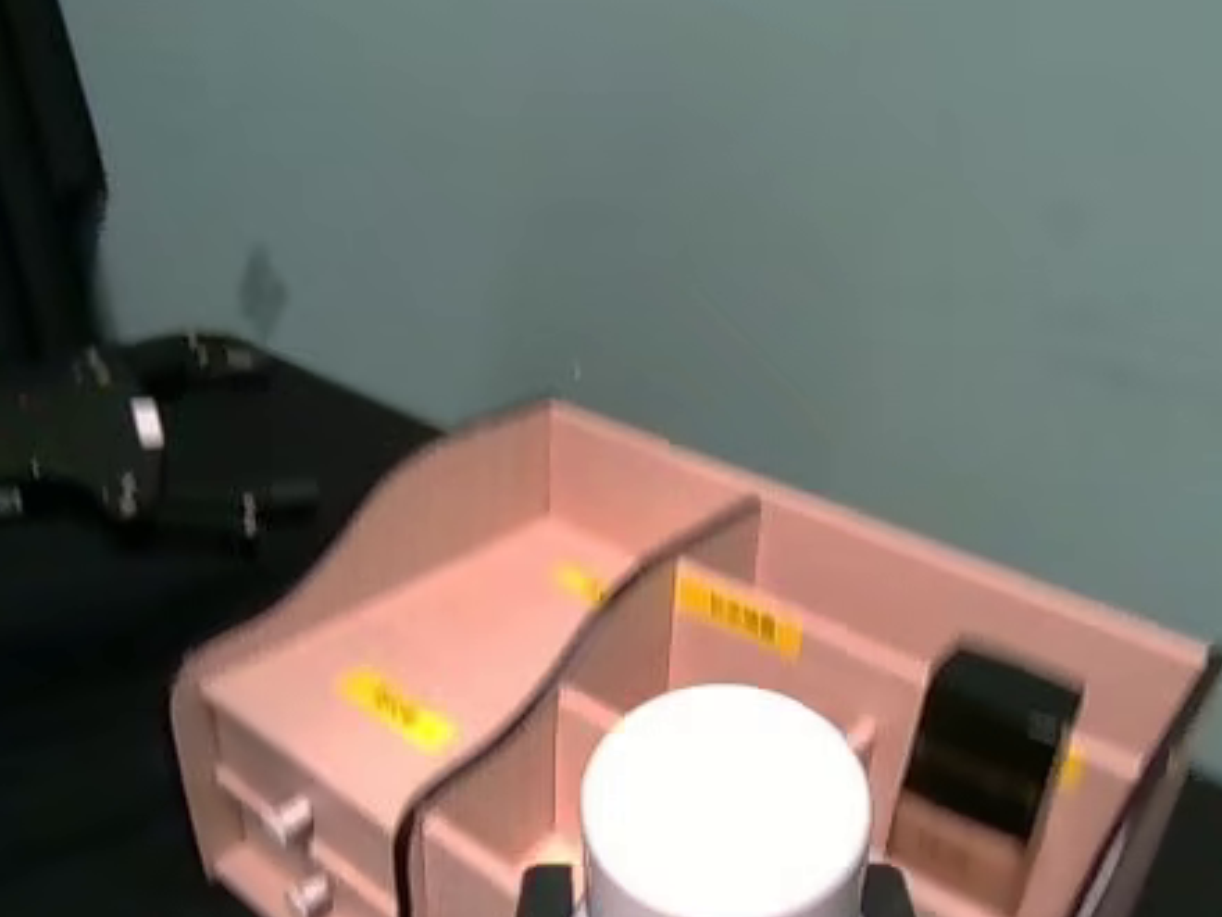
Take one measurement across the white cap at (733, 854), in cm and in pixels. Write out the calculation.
True size ≈ 3.1 cm
Edges: (587, 854), (865, 854)
Size in the image = 865 - 587 = 278 px
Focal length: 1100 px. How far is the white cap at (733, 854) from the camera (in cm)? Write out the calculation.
Depth = focal length × true size / size in the image = 1100 × 3.1 / 278 = 12.3 cm
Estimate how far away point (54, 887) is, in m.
0.391
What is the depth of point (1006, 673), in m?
0.291
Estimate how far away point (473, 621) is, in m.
0.412
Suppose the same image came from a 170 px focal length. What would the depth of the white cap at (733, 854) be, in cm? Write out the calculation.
Depth = focal length × true size / size in the image = 170 × 3.1 / 278 = 1.9 cm
